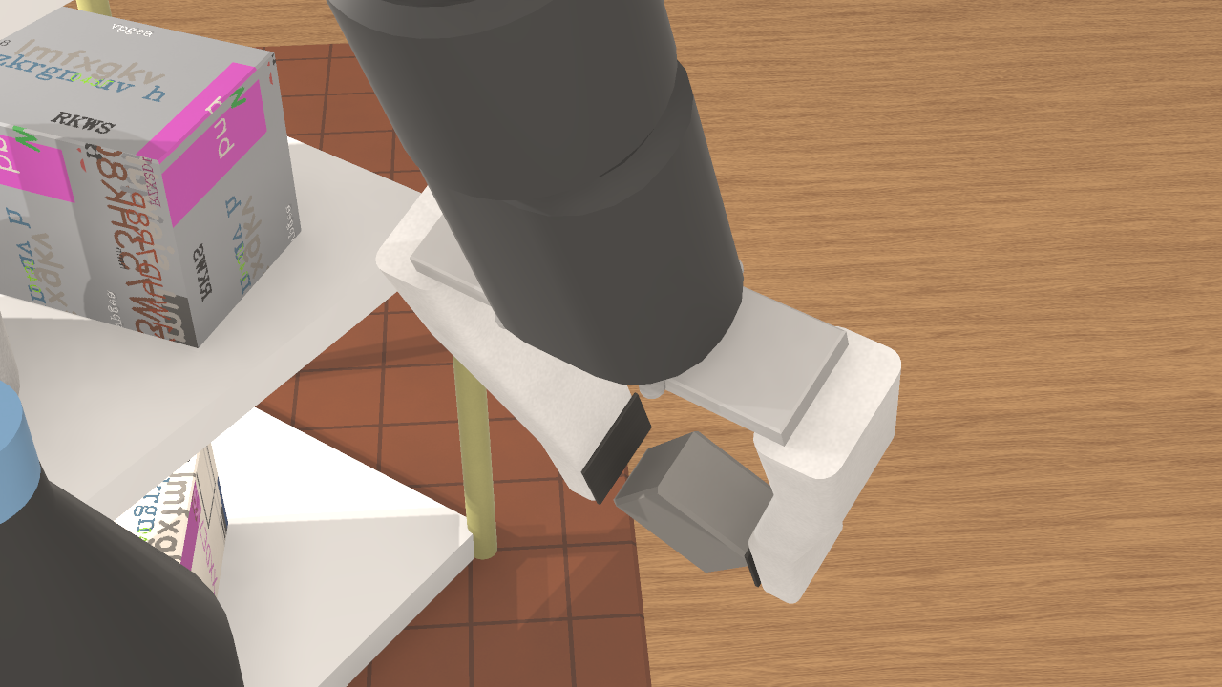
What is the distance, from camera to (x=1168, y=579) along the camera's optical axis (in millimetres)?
1924

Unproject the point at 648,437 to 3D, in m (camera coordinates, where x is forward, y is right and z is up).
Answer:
(2.100, 0.046, -0.113)

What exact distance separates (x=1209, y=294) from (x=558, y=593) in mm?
1797

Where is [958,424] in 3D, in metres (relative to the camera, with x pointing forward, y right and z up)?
(2.115, 0.422, -0.098)

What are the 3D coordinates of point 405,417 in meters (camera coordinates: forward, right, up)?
(0.787, -0.093, -0.033)

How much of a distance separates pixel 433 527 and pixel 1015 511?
4.595 ft

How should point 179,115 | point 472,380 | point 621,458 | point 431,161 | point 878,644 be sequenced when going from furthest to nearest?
point 878,644 > point 472,380 > point 179,115 > point 621,458 > point 431,161

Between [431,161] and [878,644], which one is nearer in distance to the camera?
[431,161]

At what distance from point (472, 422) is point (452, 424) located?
0.115m

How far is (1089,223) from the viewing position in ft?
7.940

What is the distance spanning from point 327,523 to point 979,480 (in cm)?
143.6

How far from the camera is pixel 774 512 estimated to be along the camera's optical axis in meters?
0.349

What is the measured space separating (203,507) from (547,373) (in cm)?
31.5

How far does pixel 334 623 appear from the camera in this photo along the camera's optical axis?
2.222 feet

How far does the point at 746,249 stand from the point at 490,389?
2003 mm

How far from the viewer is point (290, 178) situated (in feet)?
1.915

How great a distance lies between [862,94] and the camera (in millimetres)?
2672

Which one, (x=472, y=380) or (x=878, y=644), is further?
(x=878, y=644)

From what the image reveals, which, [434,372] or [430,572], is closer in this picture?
[430,572]

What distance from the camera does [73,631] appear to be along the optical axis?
1.142 ft

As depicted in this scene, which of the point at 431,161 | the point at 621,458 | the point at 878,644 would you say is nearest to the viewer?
the point at 431,161

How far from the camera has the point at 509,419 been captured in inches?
30.93

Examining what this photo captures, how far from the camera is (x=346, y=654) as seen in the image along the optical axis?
2.184 feet
